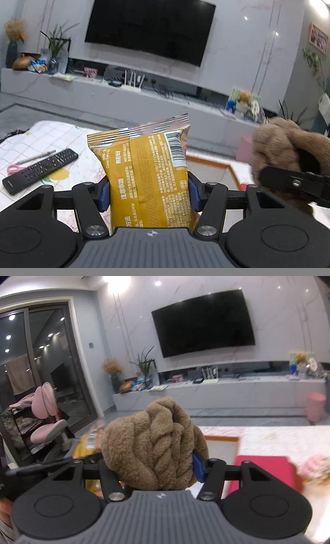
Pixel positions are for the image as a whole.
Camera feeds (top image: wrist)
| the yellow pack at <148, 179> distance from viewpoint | 0.12 m |
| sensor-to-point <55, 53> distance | 1.57 m |
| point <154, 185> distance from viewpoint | 0.12 m |
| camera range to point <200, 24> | 1.54 m |
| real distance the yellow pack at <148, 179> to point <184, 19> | 1.79 m |
